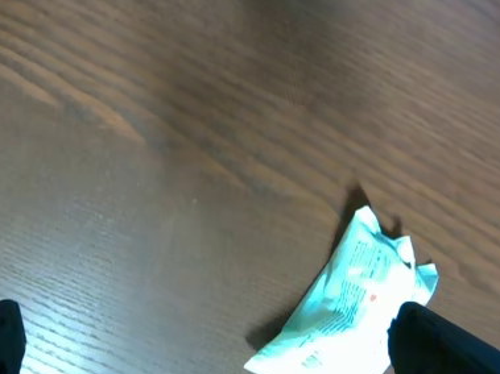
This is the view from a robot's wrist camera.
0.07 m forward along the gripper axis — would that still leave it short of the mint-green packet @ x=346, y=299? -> yep
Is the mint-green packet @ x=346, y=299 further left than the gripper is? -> nope
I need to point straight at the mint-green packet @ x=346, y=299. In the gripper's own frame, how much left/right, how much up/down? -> right: 0.090 m, down: 0.118 m
